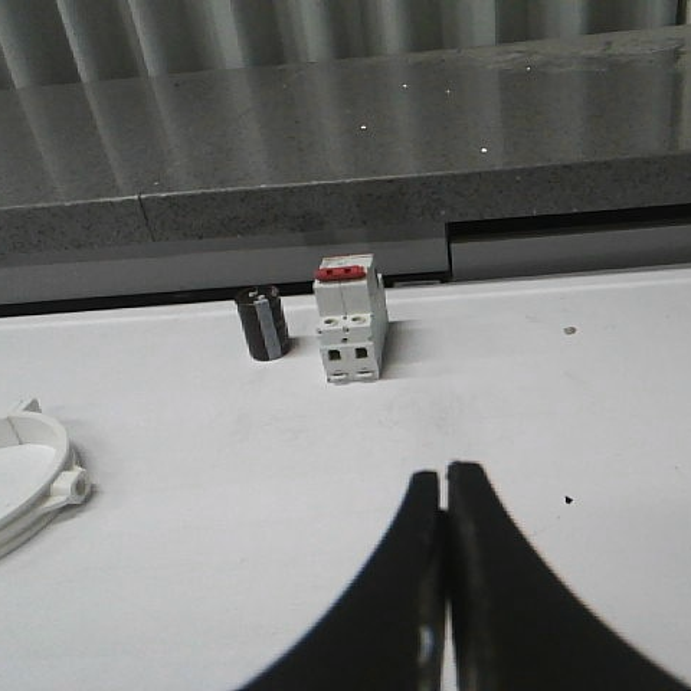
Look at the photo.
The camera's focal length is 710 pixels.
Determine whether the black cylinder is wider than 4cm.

no

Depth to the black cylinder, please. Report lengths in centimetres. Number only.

48.5

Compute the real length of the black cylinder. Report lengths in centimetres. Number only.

5.1

